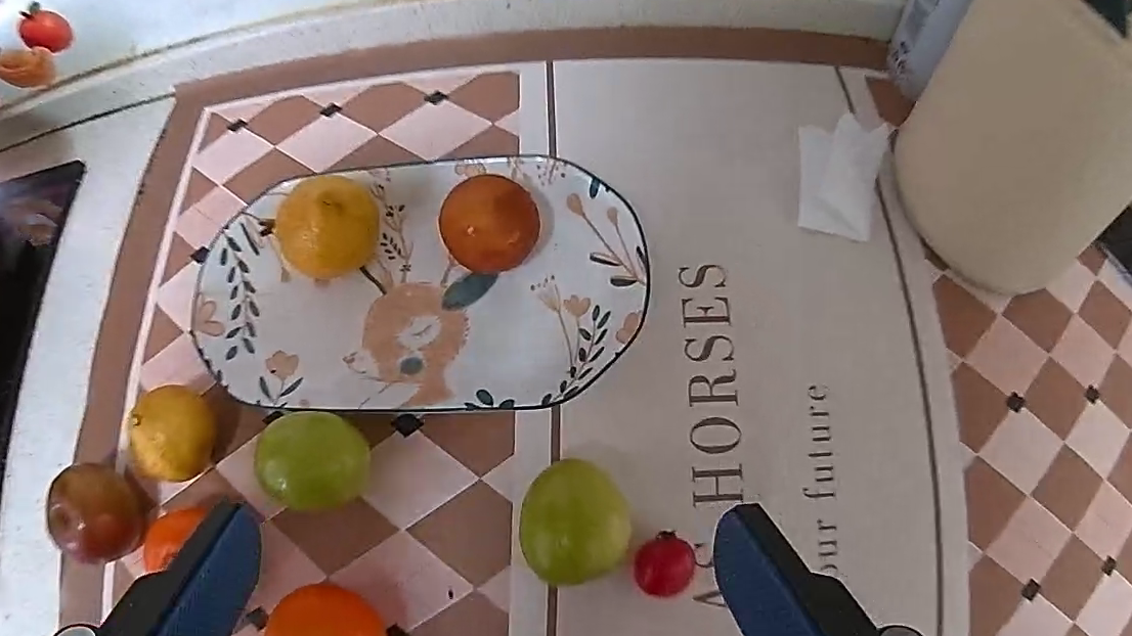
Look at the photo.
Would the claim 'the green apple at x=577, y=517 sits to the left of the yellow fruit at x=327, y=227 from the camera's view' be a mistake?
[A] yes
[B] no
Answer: [A]
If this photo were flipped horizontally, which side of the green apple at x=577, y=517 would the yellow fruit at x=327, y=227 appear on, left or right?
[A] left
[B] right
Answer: [B]
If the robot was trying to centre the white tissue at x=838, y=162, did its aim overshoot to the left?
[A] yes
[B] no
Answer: [A]
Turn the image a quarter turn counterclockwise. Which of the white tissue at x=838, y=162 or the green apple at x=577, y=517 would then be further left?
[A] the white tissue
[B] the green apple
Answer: [A]
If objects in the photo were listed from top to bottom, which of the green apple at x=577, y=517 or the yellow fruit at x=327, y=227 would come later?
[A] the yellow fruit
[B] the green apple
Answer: [B]
